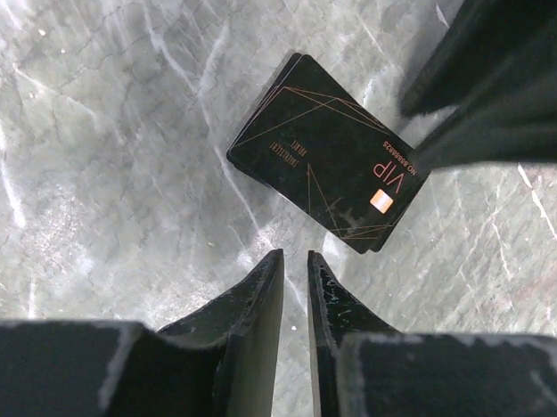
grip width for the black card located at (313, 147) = 0.05 m
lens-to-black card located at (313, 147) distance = 0.17 m
